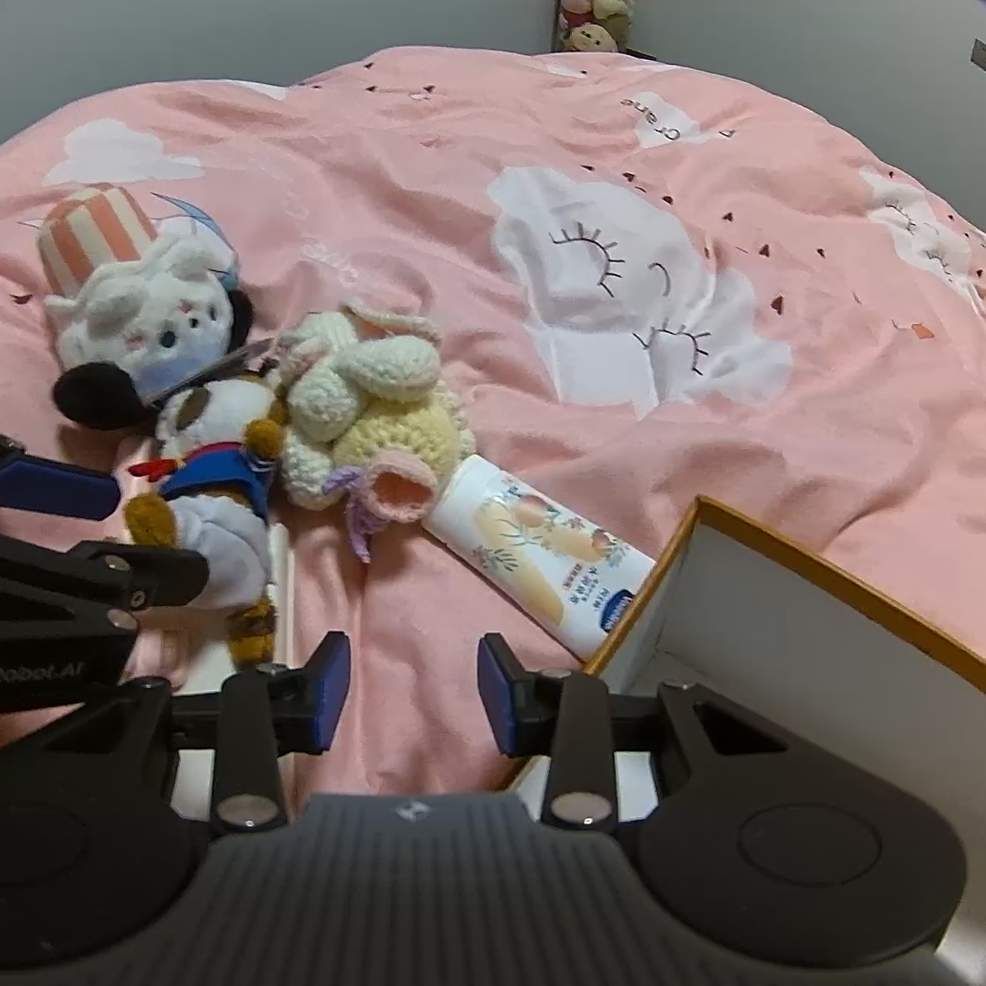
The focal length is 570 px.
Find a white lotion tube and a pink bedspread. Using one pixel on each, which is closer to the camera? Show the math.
White lotion tube: pixel (575, 576), depth: about 24.1 cm
Pink bedspread: pixel (680, 289), depth: about 33.5 cm
Comparison: 24.1 < 33.5
Closer to the camera: white lotion tube
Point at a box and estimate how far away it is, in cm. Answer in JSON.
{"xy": [739, 610], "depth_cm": 18.1}
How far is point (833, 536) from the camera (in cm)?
22.8
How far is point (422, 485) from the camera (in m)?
0.215
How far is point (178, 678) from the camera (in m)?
0.202
